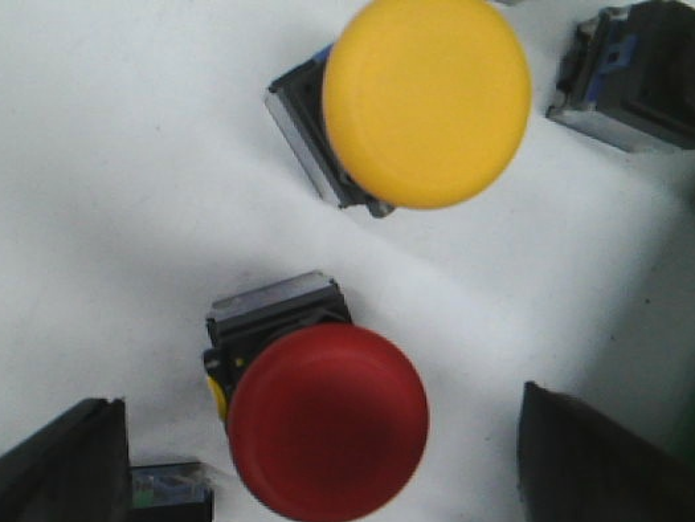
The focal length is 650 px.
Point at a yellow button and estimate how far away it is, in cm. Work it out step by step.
Pixel: (426, 89)
Edge pixels: (323, 104), (528, 104)
Size in pixels = 528 - 323 = 205 px
Real size ≈ 3.8 cm
Depth = focal length * real size / size in pixels = 650 * 3.8 / 205 = 12.0 cm
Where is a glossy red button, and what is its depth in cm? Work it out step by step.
Pixel: (330, 410)
Edge pixels: (229, 423), (428, 423)
Size in pixels = 428 - 229 = 199 px
Real size ≈ 3.8 cm
Depth = focal length * real size / size in pixels = 650 * 3.8 / 199 = 12.4 cm
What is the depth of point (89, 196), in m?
0.176
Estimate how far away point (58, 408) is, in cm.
18.4
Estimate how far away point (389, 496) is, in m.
0.124
